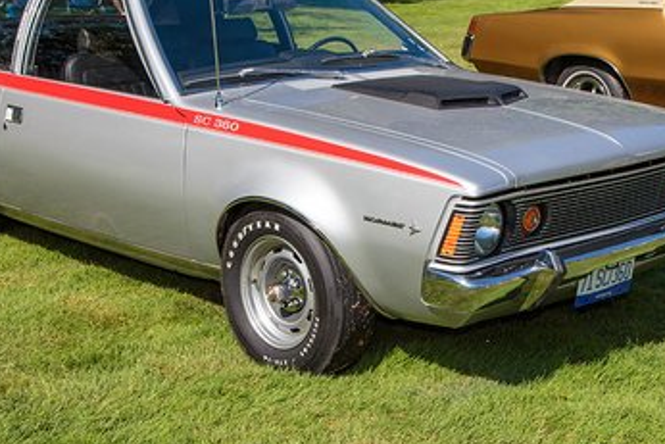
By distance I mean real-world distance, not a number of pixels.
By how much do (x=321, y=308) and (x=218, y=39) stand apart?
1537 mm

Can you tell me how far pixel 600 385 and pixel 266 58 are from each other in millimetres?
2080

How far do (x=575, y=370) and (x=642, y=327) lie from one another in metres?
0.68

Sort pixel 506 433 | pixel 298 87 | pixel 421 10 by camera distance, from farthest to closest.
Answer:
pixel 421 10 → pixel 298 87 → pixel 506 433

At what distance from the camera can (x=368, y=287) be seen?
14.1 feet

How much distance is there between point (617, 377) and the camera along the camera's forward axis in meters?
4.63

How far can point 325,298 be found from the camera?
4377 mm

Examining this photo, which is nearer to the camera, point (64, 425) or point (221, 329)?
point (64, 425)

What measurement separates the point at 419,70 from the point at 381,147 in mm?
1478

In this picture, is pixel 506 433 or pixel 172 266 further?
pixel 172 266

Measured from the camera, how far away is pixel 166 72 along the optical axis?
5.01 meters

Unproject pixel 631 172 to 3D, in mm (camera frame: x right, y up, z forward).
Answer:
(1158, 193, 4569)

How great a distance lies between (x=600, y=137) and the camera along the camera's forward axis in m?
4.56

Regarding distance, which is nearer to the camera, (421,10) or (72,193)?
(72,193)

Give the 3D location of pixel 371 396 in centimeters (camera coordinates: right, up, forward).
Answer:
(15, -66, 448)

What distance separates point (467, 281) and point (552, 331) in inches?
50.2

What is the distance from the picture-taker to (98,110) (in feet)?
17.1

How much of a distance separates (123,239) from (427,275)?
1.73 m

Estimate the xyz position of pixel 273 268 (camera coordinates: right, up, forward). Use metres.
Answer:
(-0.23, -0.18, 4.69)

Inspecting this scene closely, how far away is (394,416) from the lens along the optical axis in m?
4.32

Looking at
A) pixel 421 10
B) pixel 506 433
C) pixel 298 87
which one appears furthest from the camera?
pixel 421 10

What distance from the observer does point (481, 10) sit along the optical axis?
25.6 metres

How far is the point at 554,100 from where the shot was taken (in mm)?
5146
